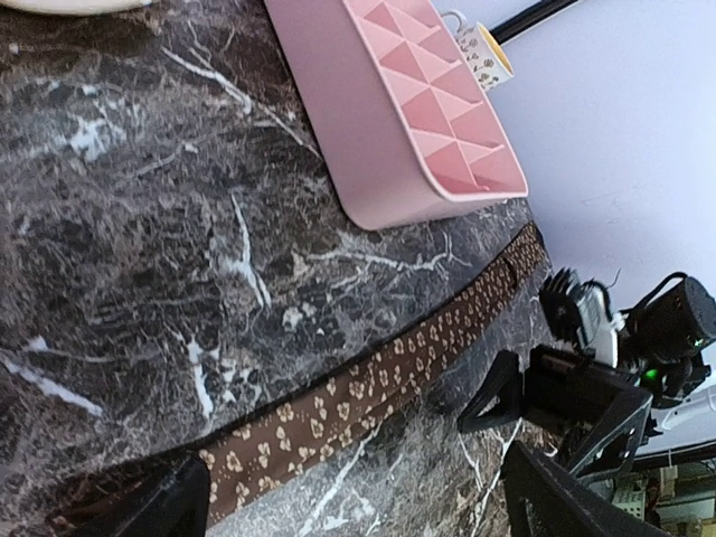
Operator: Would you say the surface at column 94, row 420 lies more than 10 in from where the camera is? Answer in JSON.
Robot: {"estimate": false}
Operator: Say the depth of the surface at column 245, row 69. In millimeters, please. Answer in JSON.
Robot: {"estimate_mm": 265}
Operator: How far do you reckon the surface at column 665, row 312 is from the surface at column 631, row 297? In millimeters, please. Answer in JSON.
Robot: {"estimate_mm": 514}
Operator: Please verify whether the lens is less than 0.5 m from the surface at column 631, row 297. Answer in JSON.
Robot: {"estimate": false}
